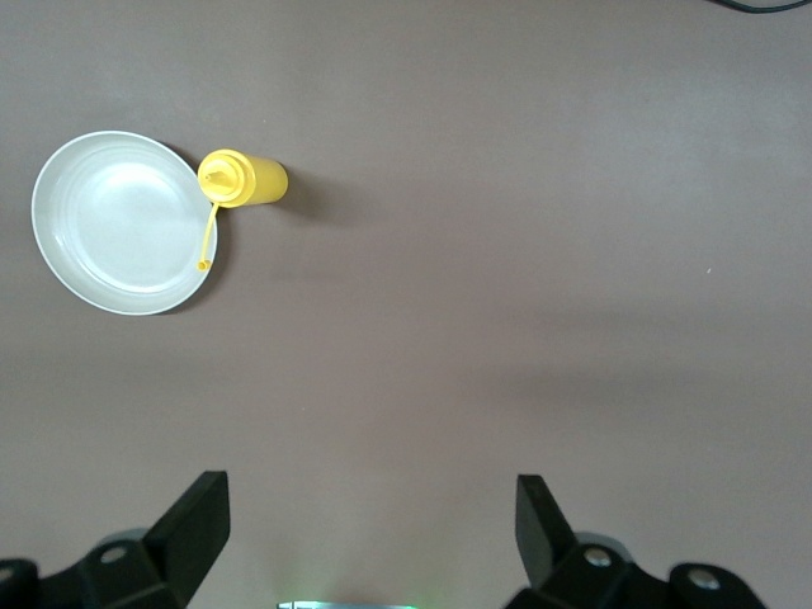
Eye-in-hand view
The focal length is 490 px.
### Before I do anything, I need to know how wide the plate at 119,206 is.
18.2 cm

